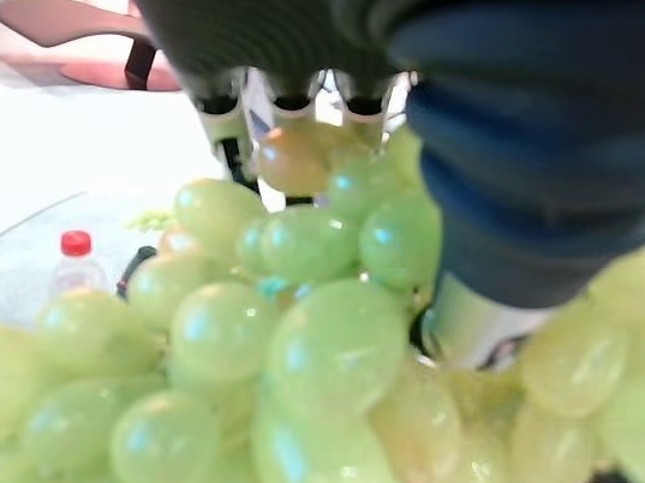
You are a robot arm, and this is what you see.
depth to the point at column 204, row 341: 3.1 inches
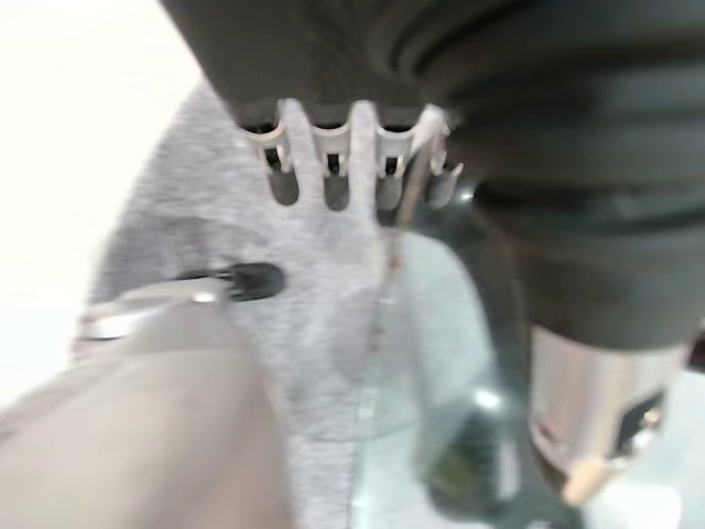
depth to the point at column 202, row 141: 25.0 inches
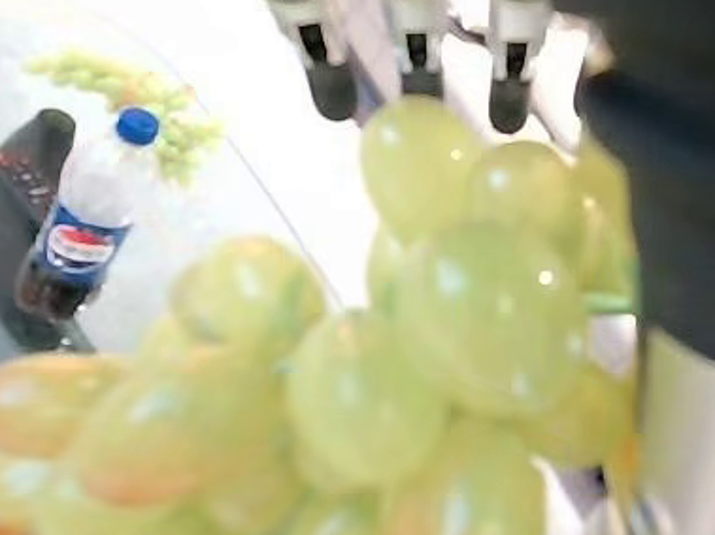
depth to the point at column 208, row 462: 3.8 inches
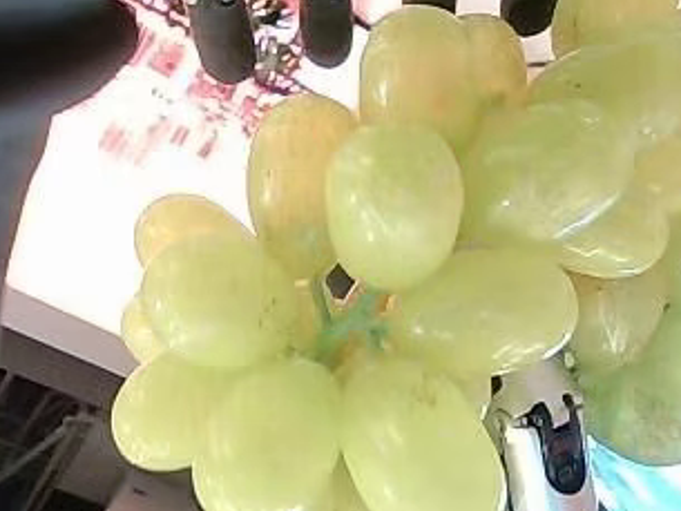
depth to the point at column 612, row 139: 4.4 inches
